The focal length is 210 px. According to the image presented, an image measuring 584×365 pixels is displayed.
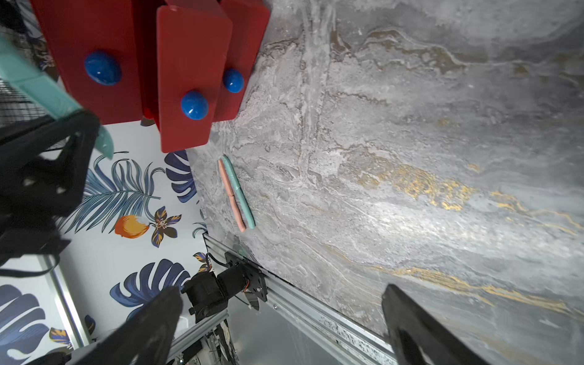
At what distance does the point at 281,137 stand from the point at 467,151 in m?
0.217

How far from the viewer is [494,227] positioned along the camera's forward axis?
0.166 m

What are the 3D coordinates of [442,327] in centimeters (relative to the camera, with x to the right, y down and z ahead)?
(5.2, 4.7, 7.5)

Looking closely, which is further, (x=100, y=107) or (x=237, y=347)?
(x=237, y=347)

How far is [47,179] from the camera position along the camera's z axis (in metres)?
0.180

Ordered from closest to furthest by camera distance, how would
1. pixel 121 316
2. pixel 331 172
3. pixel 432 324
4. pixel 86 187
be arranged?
pixel 432 324 → pixel 331 172 → pixel 86 187 → pixel 121 316

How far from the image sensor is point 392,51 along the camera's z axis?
0.183 metres

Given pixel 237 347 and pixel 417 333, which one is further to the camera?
pixel 237 347

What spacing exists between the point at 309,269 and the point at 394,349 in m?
0.261

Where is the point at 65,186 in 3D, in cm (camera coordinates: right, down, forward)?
(-22.0, 0.4, 19.1)

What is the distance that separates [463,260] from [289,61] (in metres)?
0.270

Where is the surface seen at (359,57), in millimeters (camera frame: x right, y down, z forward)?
(65, -113, 204)

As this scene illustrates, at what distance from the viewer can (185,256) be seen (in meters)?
0.731

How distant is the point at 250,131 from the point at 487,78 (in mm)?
308

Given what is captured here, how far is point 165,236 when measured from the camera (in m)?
0.691

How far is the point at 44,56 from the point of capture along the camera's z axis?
0.513 meters

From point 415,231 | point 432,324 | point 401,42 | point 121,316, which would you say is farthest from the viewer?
point 121,316

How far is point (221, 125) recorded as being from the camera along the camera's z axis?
447 mm

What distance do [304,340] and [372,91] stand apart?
426 mm

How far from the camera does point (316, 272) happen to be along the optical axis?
33.6cm

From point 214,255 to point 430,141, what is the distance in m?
0.724

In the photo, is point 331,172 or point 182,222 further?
point 182,222

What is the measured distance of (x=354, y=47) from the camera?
205mm
